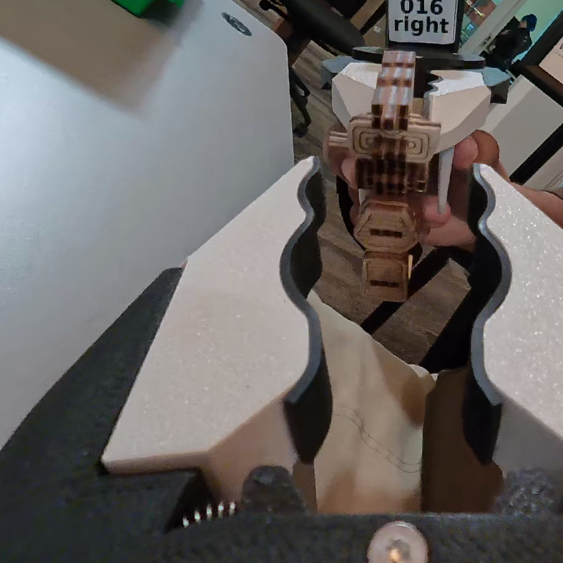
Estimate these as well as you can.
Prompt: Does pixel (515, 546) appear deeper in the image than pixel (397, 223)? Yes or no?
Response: No

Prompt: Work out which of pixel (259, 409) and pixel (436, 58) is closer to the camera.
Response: pixel (259, 409)

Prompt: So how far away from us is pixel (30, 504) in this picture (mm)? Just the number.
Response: 71

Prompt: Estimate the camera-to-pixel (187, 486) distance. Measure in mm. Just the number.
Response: 68

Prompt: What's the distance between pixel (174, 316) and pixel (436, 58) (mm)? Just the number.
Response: 204

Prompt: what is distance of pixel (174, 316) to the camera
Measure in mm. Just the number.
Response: 92

